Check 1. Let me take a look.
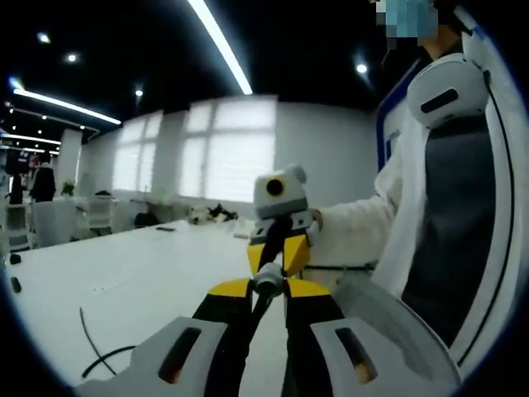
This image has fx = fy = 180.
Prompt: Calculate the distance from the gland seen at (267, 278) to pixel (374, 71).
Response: The straight-line distance between the gland seen at (267, 278) and pixel (374, 71) is 2.82 m.

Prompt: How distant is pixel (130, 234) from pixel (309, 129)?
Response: The distance of pixel (309, 129) from pixel (130, 234) is about 2.58 m.

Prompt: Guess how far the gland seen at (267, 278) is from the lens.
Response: The picture puts the gland seen at (267, 278) at a depth of 0.11 m.

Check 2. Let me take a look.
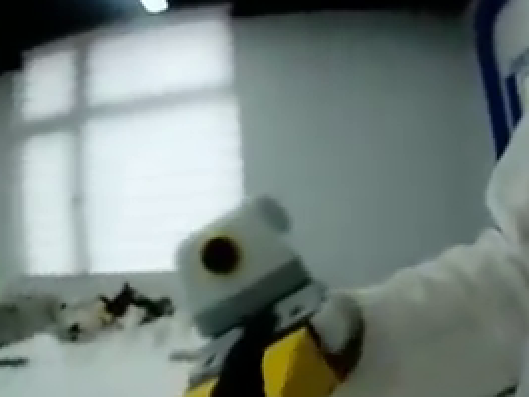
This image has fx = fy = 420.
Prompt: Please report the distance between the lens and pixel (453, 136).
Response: From where the picture was taken, pixel (453, 136) is about 2.55 m away.

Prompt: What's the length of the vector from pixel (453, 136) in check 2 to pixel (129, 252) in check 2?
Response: The real-world distance between pixel (453, 136) in check 2 and pixel (129, 252) in check 2 is approximately 2.23 m.

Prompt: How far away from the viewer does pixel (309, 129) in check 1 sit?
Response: Measured from the camera, pixel (309, 129) in check 1 is 2.47 m away.

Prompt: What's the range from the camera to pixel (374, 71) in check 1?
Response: Pixel (374, 71) in check 1 appears at a camera distance of 1.59 m.

